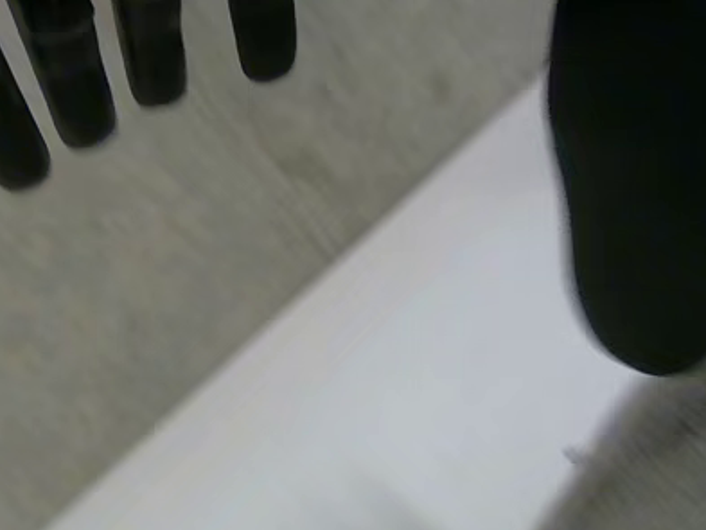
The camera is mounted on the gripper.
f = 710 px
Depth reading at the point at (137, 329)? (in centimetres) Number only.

68.3

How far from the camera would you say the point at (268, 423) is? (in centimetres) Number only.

56.3

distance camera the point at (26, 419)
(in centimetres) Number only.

64.5

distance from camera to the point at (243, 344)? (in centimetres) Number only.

73.1

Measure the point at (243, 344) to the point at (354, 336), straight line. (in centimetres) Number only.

18.3

